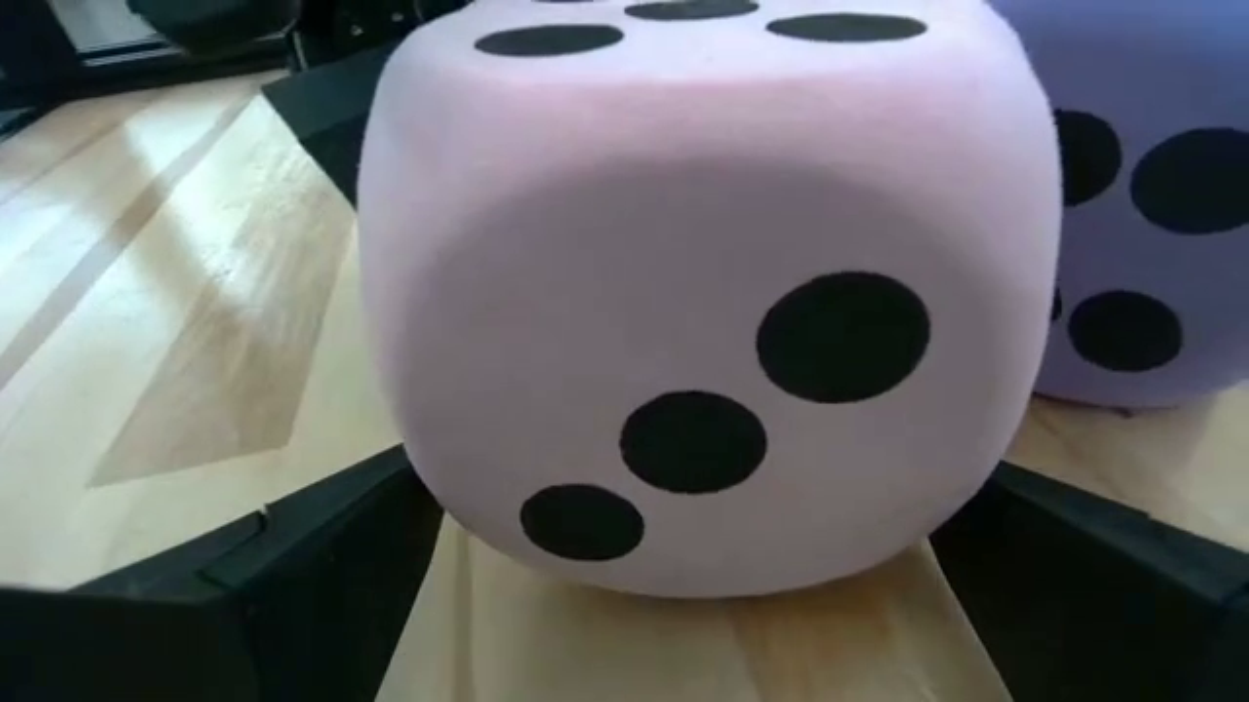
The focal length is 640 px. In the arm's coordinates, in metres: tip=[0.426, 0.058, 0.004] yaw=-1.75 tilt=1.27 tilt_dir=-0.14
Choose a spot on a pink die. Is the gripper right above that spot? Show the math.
Pink die: at (705, 293)
Spot straight below the gripper: (686, 460)
Gap right in the picture: about 0.003 m
Gap up in the picture: about -0.023 m, ignoring height (the point only appears above the landing spot because of the viewpoint)
Picture right, in the arm's axes = (cos(yaw), sin(yaw)) = (cos(-1.75), sin(-1.75)) = (-0.178, -0.984)
Picture up, in the arm's axes = (-sin(yaw), cos(yaw)) = (0.984, -0.178)
Move = gap right * picture right + gap up * picture up = 0.003 * (-0.178, -0.984) + (-0.023) * (0.984, -0.178) = (-0.023, 0.001) m
New position = tip + move = (0.426, 0.058) + (-0.023, 0.001) = (0.403, 0.059) m
Distance to move = sqrt((-0.023)^2 + 0.001^2) = 0.023 m
Lined up (within 0.02 m)? 0.023 >= 0.02, so no
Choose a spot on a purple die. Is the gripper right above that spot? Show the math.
Purple die: at (1144, 215)
Spot straight below the gripper: (686, 460)
Gap right in the picture: about 0.075 m
Gap up in the picture: about 0.017 m
Picture right, in the arm's axes = (cos(yaw), sin(yaw)) = (cos(-1.75), sin(-1.75)) = (-0.178, -0.984)
Picture up, in the arm's axes = (-sin(yaw), cos(yaw)) = (0.984, -0.178)
Move = gap right * picture right + gap up * picture up = 0.075 * (-0.178, -0.984) + 0.017 * (0.984, -0.178) = (0.003, -0.077) m
New position = tip + move = (0.426, 0.058) + (0.003, -0.077) = (0.429, -0.019) m
Distance to move = sqrt(0.003^2 + (-0.077)^2) = 0.077 m
Lined up (within 0.02 m)? 0.077 >= 0.02, so no
